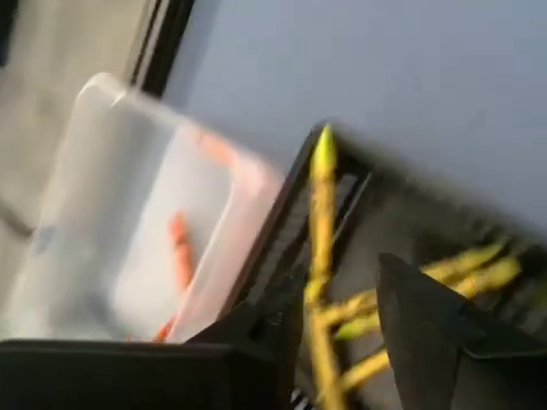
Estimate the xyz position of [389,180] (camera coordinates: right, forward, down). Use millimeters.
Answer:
(56, 176, -12)

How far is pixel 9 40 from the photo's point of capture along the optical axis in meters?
2.18

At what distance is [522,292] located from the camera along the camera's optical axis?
14.5cm

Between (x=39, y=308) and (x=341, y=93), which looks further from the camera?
(x=39, y=308)

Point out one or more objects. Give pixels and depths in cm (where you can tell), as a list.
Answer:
- clear bin (124,195)
- black bin (476,228): 15.8 cm

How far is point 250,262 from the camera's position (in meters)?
0.17

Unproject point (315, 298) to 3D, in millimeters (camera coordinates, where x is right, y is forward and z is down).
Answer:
(23, 199, 51)

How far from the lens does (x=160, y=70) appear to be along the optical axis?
26.9 centimetres

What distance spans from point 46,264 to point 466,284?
252 millimetres

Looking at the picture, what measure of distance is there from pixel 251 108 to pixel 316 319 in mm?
133

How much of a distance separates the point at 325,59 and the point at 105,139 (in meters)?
0.14

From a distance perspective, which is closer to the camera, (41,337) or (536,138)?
(536,138)

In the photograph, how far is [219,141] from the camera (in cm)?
24.7

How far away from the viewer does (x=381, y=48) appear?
19.0cm

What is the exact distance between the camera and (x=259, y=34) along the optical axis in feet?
0.76

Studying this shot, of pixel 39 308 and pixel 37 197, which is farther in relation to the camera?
pixel 37 197

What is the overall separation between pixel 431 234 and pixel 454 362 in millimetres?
125

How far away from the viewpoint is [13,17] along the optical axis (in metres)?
2.09
